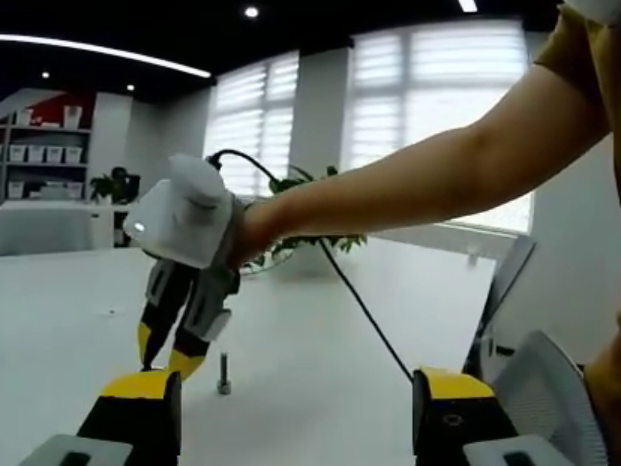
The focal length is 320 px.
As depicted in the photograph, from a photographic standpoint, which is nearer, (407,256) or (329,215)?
(329,215)

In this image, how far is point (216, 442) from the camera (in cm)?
27.4

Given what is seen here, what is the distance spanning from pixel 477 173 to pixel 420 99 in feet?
8.36

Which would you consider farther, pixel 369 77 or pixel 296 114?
pixel 296 114

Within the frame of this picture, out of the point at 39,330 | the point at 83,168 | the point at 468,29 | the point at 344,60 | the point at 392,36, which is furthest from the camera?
the point at 83,168

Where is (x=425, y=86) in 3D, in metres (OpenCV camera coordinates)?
(1.001, -1.249, 2.391)

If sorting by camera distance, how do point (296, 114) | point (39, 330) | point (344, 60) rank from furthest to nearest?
1. point (296, 114)
2. point (344, 60)
3. point (39, 330)

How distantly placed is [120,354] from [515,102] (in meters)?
0.60

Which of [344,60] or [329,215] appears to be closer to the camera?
[329,215]

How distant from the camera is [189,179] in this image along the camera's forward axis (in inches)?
7.87

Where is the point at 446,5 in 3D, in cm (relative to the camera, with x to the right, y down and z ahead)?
(127.4, -204.4, 213.4)

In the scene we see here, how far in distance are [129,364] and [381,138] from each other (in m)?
2.67

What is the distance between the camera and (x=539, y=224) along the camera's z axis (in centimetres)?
183.6

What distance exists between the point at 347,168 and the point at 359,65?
1057 mm

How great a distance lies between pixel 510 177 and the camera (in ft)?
0.83

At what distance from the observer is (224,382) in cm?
37.1

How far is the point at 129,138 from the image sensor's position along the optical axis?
4.58 m

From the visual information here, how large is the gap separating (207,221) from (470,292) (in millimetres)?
1013

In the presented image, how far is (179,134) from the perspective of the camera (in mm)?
4680

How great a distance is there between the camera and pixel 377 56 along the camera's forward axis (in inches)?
103.97

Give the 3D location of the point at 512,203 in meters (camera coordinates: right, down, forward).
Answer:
(1.502, -0.222, 2.009)

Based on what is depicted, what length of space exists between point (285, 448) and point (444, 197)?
0.995 feet

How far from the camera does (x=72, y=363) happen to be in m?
0.34
